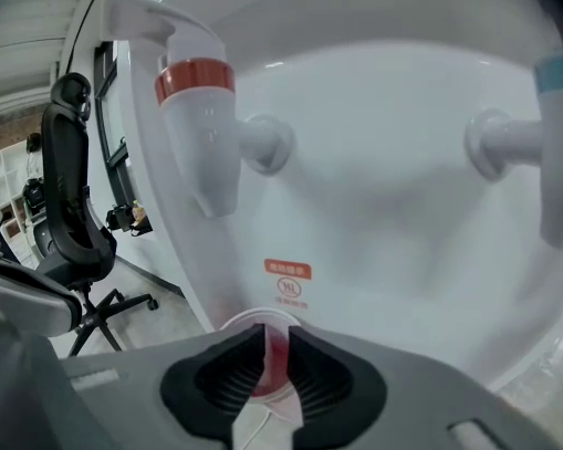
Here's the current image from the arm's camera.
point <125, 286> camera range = 98 cm.
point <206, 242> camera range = 11 cm.
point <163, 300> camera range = 85 cm.
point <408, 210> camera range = 7 cm.
